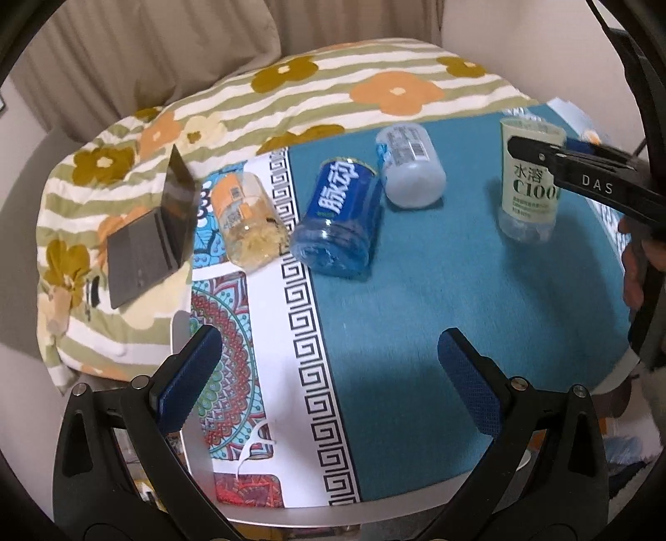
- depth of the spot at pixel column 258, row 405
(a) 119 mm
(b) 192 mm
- (b) 192 mm
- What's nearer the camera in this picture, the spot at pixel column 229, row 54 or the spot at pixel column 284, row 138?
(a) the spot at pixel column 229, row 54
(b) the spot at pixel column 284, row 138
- (b) the spot at pixel column 284, row 138
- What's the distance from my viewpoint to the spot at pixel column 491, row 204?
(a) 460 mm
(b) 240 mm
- (b) 240 mm
